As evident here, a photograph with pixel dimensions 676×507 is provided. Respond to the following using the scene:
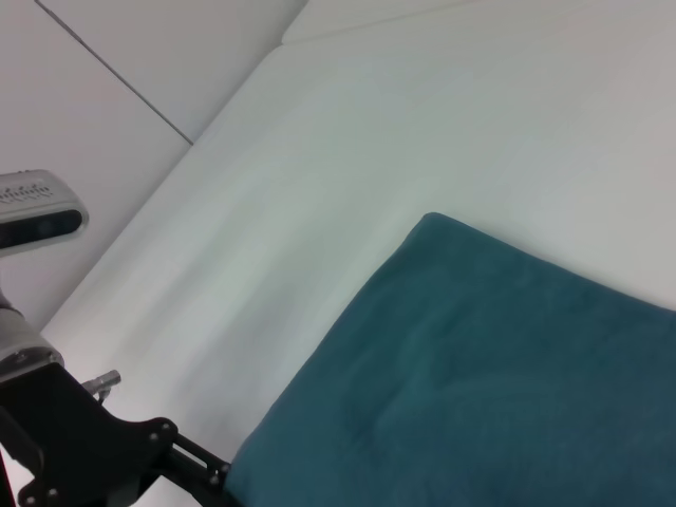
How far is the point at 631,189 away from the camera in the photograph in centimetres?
32.6

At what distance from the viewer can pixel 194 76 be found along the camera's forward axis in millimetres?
875

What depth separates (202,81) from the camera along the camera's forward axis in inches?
34.72

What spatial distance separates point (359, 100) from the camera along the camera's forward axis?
1.985 feet

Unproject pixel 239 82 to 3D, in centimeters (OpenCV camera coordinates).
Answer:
(-14.8, -24.5, 90.6)

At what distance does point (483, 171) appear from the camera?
1.357ft

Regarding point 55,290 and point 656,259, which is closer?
point 656,259

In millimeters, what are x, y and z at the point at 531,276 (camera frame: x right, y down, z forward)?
(97, 10, 331)

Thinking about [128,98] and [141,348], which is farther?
[128,98]

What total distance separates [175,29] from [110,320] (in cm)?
40.3

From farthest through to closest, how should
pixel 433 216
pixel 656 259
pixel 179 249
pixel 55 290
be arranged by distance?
pixel 55 290
pixel 179 249
pixel 433 216
pixel 656 259

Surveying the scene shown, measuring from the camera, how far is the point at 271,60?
2.862 ft

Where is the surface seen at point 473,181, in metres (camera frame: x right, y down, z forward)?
(0.084, -0.049, 0.414)

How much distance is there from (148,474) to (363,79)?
429mm

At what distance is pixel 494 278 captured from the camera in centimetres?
34.7

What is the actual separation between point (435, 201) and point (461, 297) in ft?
0.31

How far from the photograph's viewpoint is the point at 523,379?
11.49 inches

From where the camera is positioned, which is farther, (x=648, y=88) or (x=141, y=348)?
(x=141, y=348)

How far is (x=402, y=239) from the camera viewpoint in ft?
1.40

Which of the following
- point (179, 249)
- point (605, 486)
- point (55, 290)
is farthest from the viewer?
point (55, 290)

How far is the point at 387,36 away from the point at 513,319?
1.391 ft

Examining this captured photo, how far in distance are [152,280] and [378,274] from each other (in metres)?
0.34

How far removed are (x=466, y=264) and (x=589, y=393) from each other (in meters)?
0.12
